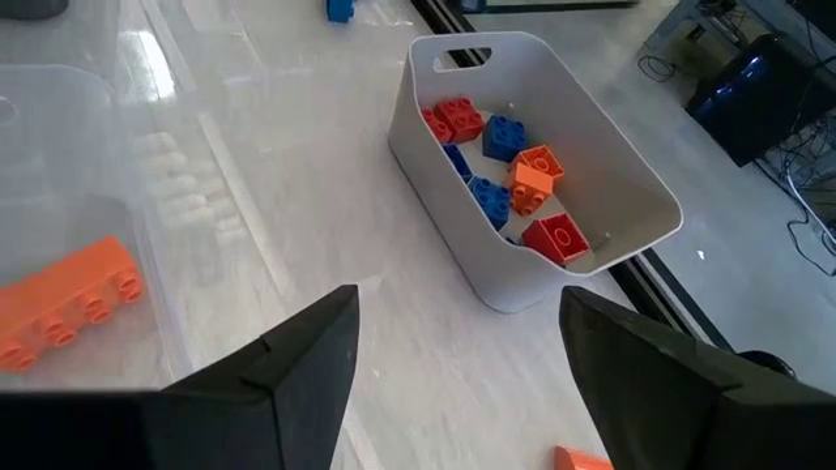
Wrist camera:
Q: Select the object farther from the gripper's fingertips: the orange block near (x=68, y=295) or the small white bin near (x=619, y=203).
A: The small white bin.
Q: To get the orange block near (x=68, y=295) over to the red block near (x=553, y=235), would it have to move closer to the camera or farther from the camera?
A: Farther.
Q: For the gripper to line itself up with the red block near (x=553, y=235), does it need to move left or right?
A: Right.
